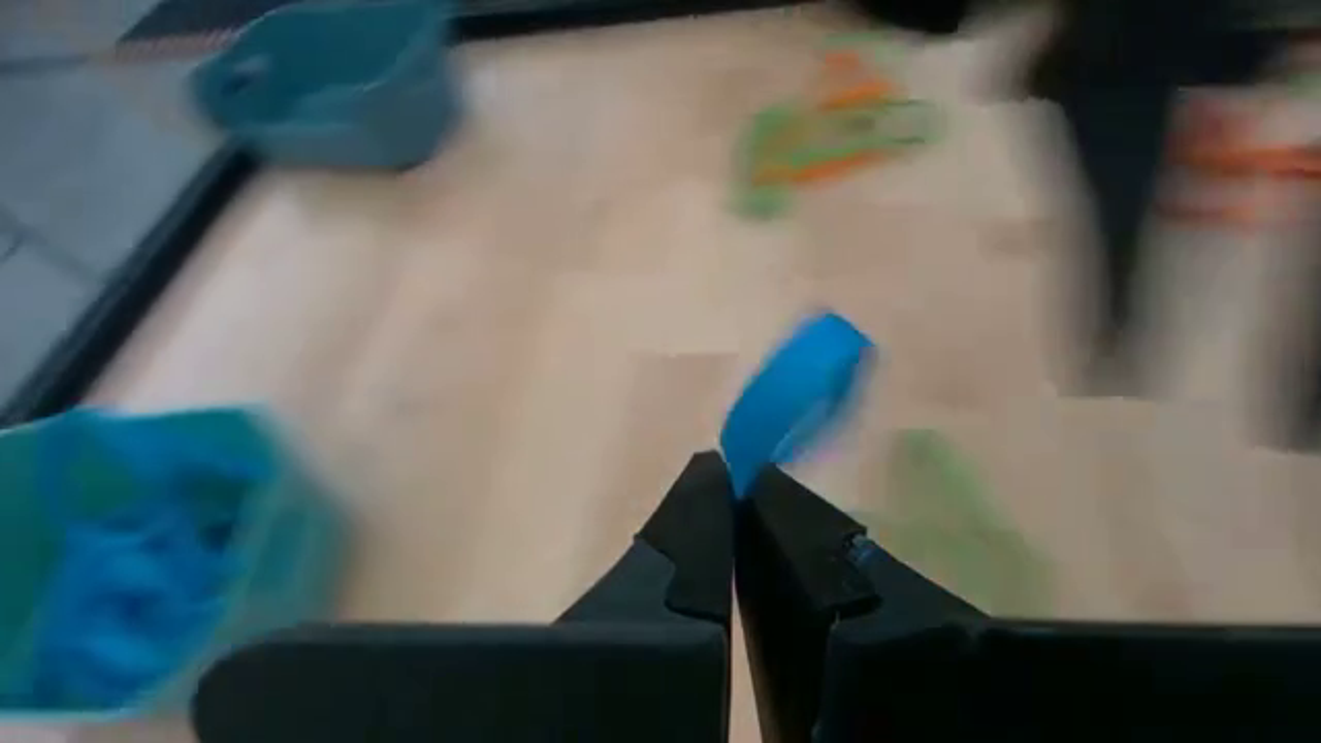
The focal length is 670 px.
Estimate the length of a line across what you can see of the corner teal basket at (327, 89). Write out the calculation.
True size ≈ 16.4 cm
Edge pixels: (193, 88), (453, 84)
Apparent size = √((453 - 193)² + (88 - 84)²) = 260 px
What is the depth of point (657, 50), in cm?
44.2
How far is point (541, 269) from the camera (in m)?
0.345
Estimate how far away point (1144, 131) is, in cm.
12.5
